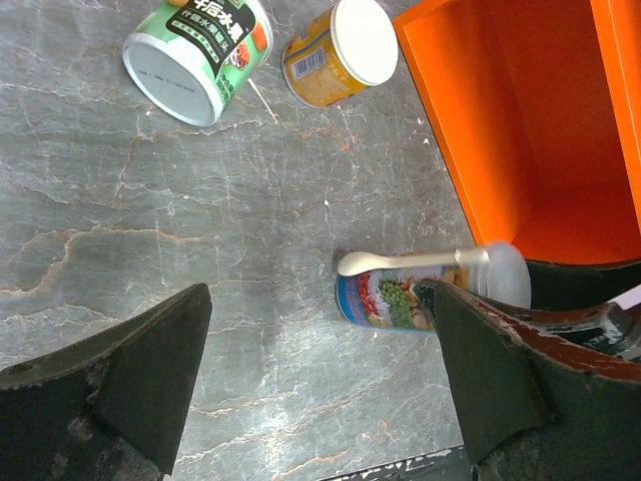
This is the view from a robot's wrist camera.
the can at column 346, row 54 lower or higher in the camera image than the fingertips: higher
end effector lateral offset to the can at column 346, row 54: 1.8 centimeters to the right
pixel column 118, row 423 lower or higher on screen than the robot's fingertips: lower
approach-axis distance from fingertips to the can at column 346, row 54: 20.1 centimeters
